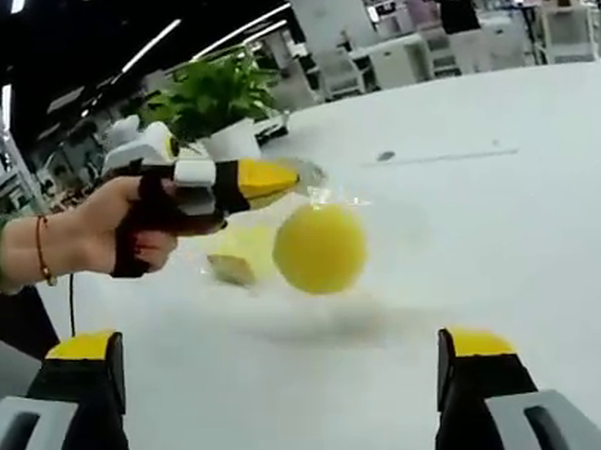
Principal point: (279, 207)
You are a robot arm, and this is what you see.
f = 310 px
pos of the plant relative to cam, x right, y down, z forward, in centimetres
(-15.3, -27.6, 76.6)
